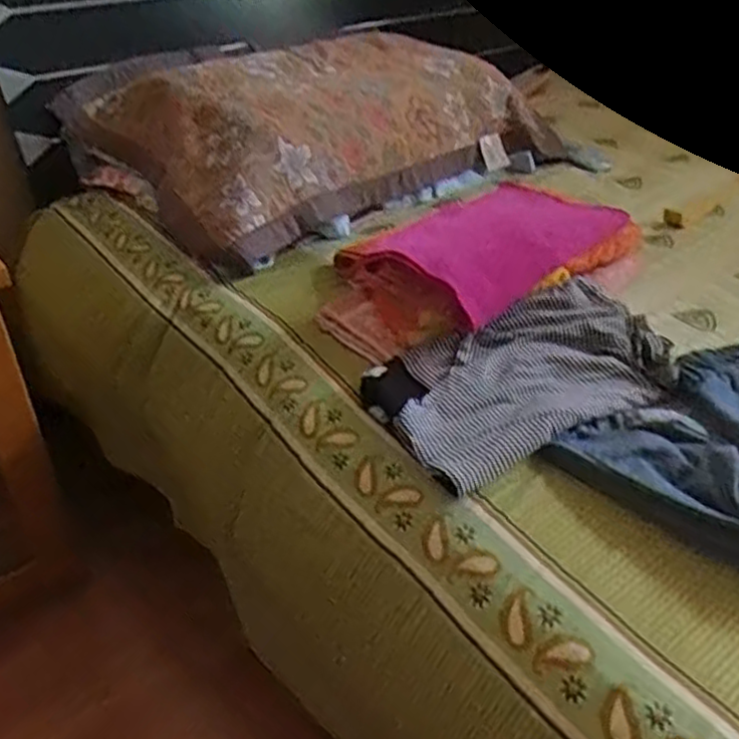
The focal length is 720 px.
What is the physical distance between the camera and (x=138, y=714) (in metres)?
0.964

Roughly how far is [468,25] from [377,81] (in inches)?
28.81

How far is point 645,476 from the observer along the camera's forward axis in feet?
2.011

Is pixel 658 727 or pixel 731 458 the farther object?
pixel 731 458

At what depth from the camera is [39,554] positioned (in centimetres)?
102.4

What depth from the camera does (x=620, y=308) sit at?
2.639ft

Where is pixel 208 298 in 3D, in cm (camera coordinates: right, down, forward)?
(-19.7, -8.6, 88.4)

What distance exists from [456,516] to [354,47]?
0.905 m

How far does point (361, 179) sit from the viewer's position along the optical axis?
3.357 ft

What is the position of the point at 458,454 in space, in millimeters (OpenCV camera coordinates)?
(81, 77, 660)

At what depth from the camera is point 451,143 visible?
44.23 inches

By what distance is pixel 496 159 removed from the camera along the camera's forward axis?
3.893ft

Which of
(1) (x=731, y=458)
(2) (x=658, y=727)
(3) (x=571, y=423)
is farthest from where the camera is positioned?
(3) (x=571, y=423)

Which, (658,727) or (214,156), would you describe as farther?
(214,156)

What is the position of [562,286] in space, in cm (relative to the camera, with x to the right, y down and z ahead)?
(21.7, -9.3, 81.2)

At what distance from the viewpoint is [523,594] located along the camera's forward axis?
1.871 feet

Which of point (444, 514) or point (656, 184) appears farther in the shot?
point (656, 184)

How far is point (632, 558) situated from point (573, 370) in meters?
0.221

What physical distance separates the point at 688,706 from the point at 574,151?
98.1 centimetres

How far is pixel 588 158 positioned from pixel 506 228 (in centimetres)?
52.5

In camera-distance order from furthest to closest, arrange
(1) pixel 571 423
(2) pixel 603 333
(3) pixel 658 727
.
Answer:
1. (2) pixel 603 333
2. (1) pixel 571 423
3. (3) pixel 658 727

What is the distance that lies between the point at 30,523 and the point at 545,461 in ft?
2.442

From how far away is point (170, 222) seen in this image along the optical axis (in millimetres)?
942
